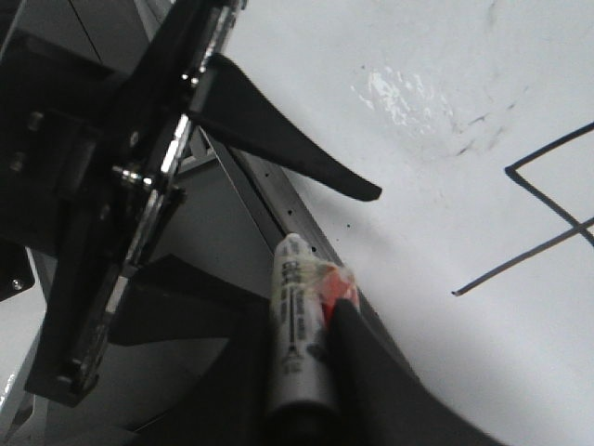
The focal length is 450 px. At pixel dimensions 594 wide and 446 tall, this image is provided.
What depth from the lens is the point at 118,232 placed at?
15.7 centimetres

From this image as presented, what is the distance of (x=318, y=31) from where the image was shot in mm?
287

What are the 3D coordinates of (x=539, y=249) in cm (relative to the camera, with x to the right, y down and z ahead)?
(10.6, 1.6, 20.3)

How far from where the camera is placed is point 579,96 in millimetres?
196

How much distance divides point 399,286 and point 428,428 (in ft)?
0.604

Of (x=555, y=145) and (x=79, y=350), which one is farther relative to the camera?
(x=555, y=145)

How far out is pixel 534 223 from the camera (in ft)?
0.672

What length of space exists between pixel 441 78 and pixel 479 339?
13.1cm

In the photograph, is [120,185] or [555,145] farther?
[555,145]

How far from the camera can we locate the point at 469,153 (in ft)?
0.736

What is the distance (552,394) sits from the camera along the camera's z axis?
0.646 feet

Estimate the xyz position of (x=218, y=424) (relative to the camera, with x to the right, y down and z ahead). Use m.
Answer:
(-0.012, 0.030, 0.065)

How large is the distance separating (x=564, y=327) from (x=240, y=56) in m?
0.265

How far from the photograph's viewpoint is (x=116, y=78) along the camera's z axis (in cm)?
14.1

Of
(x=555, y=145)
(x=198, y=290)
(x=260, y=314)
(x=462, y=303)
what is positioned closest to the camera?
(x=260, y=314)

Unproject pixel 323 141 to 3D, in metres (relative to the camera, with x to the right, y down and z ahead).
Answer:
(0.014, -0.044, 0.281)

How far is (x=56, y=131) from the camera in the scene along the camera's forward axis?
12.7cm

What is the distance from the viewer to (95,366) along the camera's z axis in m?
0.163

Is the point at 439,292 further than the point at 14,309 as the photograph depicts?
No

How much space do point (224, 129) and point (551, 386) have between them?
0.573ft

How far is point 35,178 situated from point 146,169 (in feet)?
0.111

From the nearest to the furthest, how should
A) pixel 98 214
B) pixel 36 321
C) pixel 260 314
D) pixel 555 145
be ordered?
pixel 260 314, pixel 98 214, pixel 555 145, pixel 36 321

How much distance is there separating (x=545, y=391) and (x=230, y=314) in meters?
0.141
